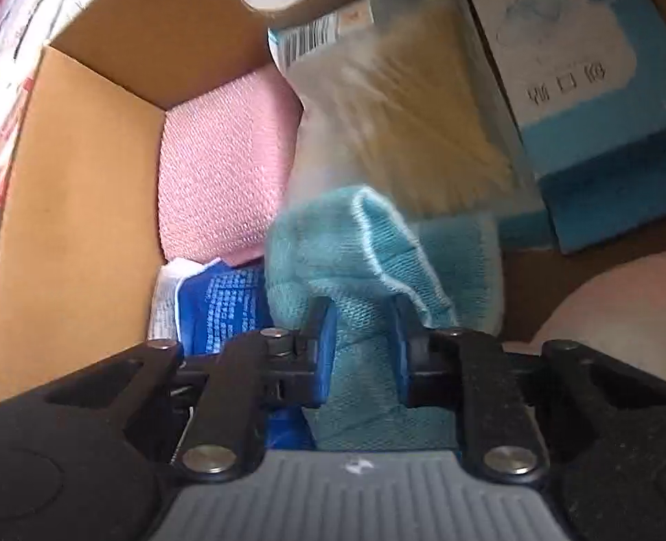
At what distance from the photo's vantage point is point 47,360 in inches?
7.80

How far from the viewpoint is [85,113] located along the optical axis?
24.1 cm

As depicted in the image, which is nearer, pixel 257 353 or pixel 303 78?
pixel 257 353

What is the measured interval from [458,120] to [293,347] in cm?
12.7

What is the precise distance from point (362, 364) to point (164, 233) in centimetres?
16.4

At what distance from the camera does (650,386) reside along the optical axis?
71mm

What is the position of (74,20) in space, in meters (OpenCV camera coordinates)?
(-0.132, -0.119, 0.211)

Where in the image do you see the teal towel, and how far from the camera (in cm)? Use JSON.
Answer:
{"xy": [373, 263], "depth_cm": 13.0}

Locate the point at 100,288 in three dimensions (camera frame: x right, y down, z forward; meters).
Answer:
(-0.112, 0.012, 0.231)

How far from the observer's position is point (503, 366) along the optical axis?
82 mm

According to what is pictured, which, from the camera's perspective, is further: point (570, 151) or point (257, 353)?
point (570, 151)

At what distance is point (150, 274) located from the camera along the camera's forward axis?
0.849 feet

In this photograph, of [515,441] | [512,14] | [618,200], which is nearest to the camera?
[515,441]

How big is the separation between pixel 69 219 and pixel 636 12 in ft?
0.86

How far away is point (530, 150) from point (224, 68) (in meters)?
0.17

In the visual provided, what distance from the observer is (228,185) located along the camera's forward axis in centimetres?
23.6

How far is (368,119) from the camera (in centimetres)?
20.2

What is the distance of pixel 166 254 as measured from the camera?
0.26 meters

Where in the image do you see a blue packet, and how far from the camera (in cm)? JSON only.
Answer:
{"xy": [222, 306], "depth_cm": 20.1}

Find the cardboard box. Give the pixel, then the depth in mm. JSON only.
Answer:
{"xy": [77, 155], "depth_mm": 234}
